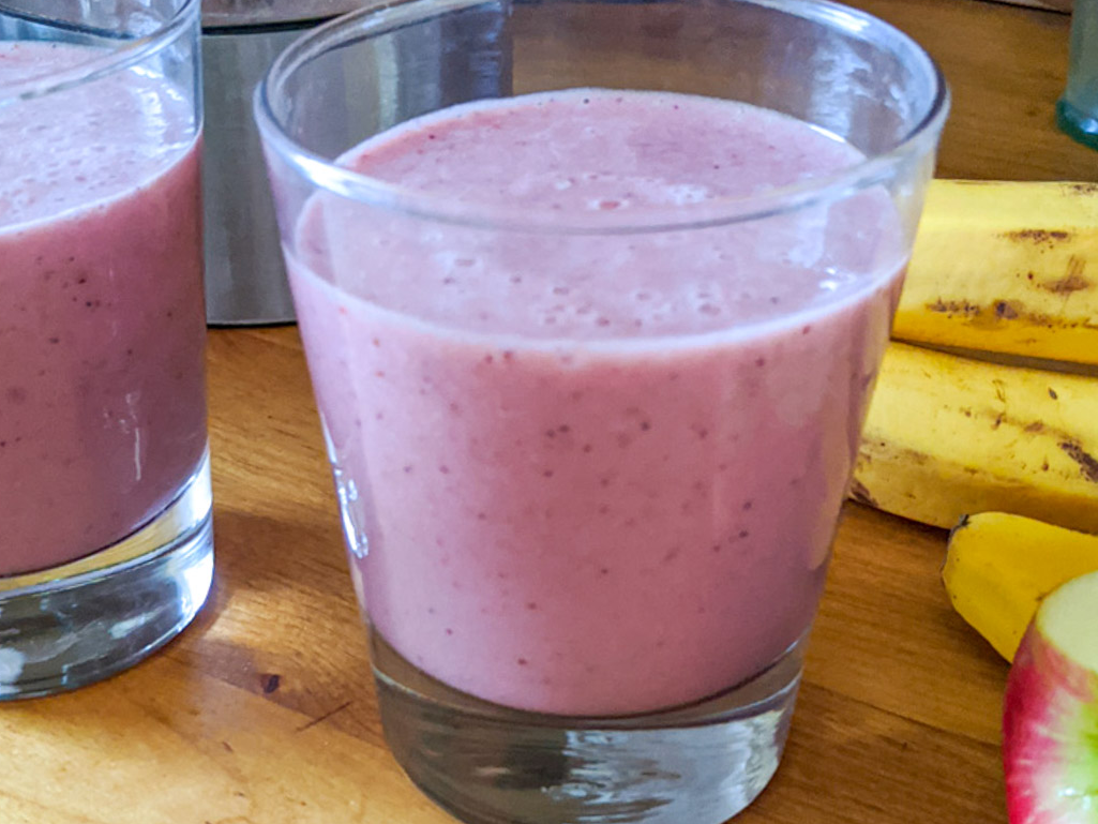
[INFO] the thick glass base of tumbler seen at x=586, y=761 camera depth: 34 cm
